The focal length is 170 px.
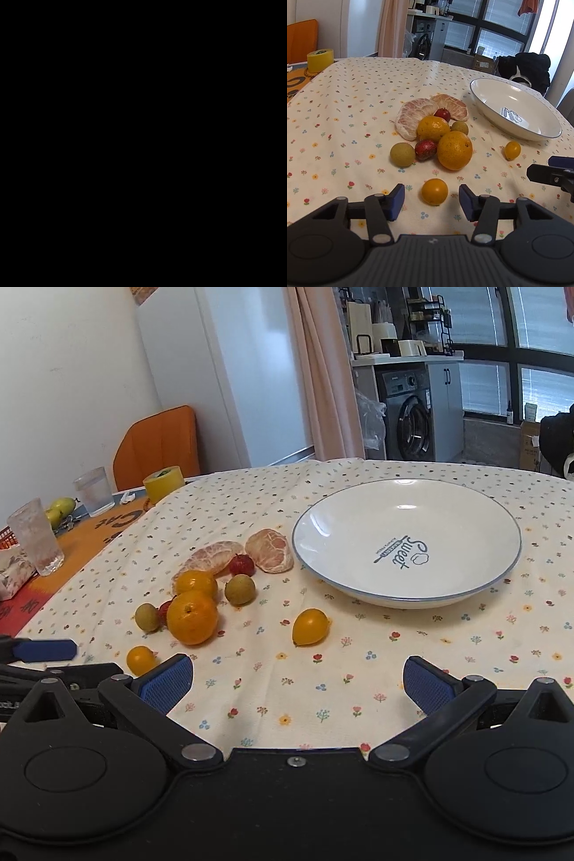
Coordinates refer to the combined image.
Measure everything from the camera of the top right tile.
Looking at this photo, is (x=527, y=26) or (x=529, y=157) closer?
(x=529, y=157)

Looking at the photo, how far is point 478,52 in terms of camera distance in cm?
242.5

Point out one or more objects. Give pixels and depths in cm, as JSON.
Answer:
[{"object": "red fruit", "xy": [425, 149], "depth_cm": 19.1}, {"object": "green fruit", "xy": [402, 154], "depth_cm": 18.1}, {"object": "small orange", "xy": [434, 191], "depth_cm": 15.5}, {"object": "cloth", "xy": [341, 122], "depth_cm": 21.7}]

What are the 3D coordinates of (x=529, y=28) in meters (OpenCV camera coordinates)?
(1.514, -1.778, 1.902)

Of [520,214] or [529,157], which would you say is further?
[529,157]

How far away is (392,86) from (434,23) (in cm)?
192.1

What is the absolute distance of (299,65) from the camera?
0.398 m

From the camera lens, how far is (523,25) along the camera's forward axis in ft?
6.288

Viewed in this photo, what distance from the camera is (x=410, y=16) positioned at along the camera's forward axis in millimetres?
1246

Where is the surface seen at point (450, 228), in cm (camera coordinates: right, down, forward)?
(1.8, 7.9, 14.6)

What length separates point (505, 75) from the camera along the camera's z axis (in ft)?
3.676

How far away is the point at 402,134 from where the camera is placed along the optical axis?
222 millimetres

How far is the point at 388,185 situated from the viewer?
170mm

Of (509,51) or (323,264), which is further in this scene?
(509,51)

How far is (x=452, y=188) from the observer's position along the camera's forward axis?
7.19 inches

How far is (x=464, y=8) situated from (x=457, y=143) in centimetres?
293.3

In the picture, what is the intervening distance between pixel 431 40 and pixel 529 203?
2.239 metres

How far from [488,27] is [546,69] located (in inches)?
65.98
